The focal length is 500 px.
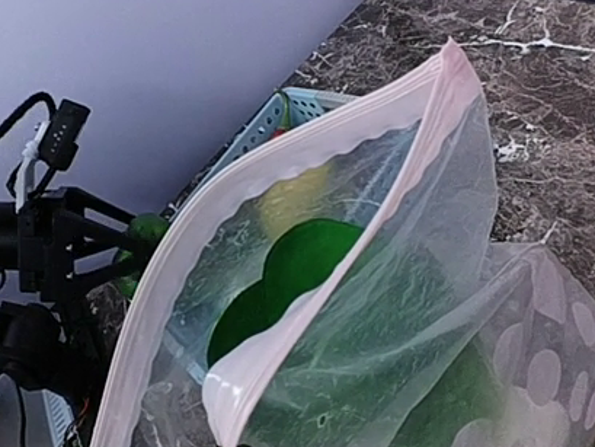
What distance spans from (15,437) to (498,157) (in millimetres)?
705

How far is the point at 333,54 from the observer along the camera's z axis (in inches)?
28.13

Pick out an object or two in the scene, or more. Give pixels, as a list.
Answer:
- zipper [124,348]

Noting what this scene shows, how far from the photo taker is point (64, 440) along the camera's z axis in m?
0.526

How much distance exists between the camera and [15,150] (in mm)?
598

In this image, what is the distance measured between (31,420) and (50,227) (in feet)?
1.353

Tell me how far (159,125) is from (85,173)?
0.431 feet

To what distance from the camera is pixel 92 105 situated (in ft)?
2.102

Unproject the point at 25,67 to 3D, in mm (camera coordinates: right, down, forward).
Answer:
(-356, -209, 569)

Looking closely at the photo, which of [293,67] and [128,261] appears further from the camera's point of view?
[293,67]

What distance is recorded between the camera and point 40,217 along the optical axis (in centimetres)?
33.3

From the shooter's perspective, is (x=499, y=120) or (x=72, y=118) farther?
(x=499, y=120)

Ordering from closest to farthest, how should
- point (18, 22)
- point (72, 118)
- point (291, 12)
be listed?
point (72, 118) < point (18, 22) < point (291, 12)

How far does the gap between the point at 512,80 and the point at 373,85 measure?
0.188 metres

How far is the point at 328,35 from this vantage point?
0.817 metres

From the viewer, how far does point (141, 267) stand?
352 mm

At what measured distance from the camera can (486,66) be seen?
1.735ft

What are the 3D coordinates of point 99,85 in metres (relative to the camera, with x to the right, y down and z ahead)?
(-0.272, -0.194, 0.636)
